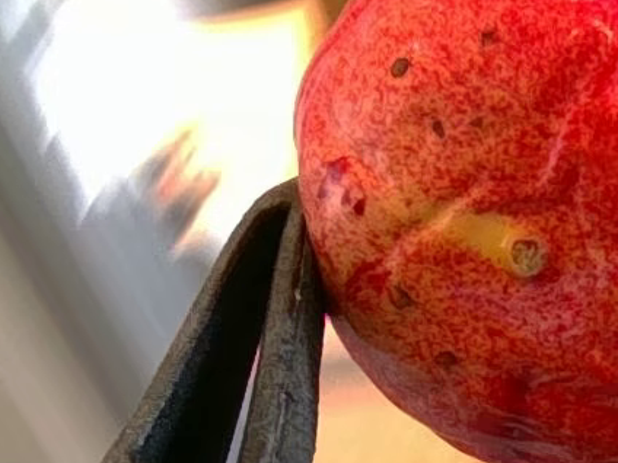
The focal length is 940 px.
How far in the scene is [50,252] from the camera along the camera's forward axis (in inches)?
15.50

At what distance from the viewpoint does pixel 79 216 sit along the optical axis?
388mm

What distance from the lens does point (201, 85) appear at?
3.104 feet

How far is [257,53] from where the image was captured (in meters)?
0.98

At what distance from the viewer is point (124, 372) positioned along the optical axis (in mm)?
422

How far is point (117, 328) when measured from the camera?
41.2 centimetres

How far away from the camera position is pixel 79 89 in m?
0.40

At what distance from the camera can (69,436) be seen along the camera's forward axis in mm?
441
